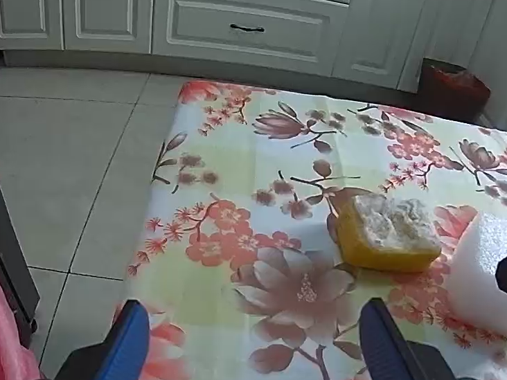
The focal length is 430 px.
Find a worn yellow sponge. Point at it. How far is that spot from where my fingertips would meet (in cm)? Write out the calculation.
Where the fingertips would meet: at (253, 314), depth ≈ 13.1 cm
Worn yellow sponge: at (381, 232), depth ≈ 26.4 cm
Ahead = object depth - fingertip depth = 26.4 - 13.1 = 13.3 cm
Right of the fingertips ≈ 8.2 cm
Down from the fingertips ≈ -1.6 cm
Straight-line distance = √(ahead² + right² + down²) = √(13.3² + 8.2² + (-1.6)²) = 15.7 cm
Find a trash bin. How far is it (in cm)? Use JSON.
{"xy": [451, 92], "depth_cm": 142.0}
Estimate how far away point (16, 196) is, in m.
1.085
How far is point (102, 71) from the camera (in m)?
1.638
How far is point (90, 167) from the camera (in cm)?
121.1
